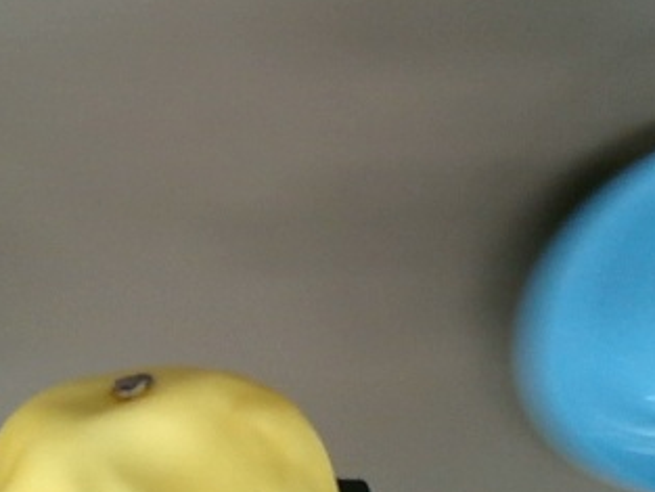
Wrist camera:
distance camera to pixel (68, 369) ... 0.41 meters
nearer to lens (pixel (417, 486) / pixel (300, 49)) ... Pixel (300, 49)
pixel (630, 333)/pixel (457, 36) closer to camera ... Pixel (457, 36)
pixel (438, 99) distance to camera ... 0.35 meters
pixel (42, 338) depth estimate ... 0.40 meters
